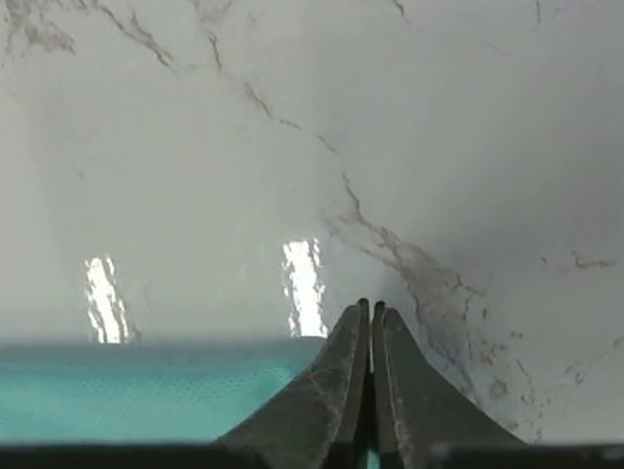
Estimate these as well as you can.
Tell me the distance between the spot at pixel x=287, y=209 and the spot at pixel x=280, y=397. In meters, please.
roughly 0.072m

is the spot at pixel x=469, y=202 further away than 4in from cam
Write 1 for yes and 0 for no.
1

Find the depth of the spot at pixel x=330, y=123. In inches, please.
roughly 6.1in

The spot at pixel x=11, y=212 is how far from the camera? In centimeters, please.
roughly 19.5cm

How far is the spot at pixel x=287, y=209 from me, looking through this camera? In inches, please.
roughly 6.4in

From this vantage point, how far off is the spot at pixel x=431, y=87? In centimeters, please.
roughly 14.4cm

